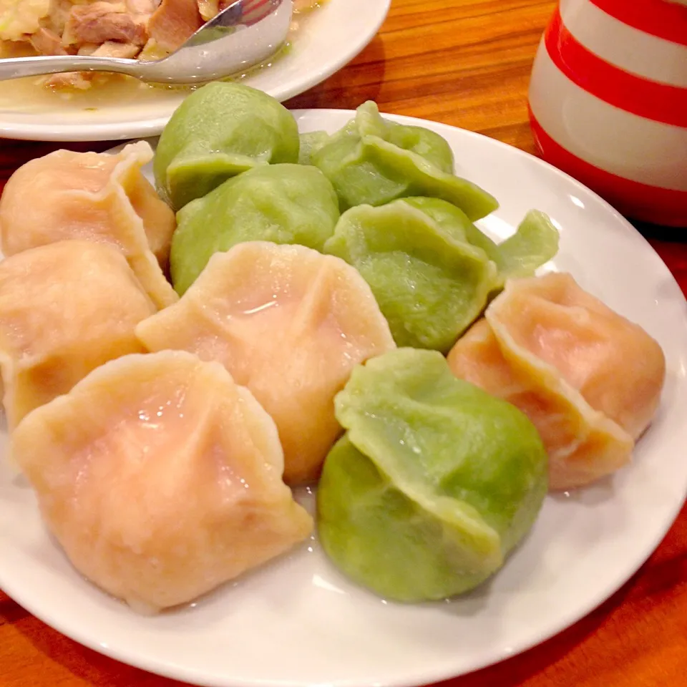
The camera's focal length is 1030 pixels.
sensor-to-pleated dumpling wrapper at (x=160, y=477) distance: 18.9 centimeters
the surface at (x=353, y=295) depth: 21.3 centimeters
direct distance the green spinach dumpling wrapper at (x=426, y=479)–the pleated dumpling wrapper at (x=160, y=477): 4.9 centimeters
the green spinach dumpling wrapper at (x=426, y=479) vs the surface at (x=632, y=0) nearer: the green spinach dumpling wrapper at (x=426, y=479)
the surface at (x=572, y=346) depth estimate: 21.7 centimeters
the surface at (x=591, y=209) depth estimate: 26.1 centimeters
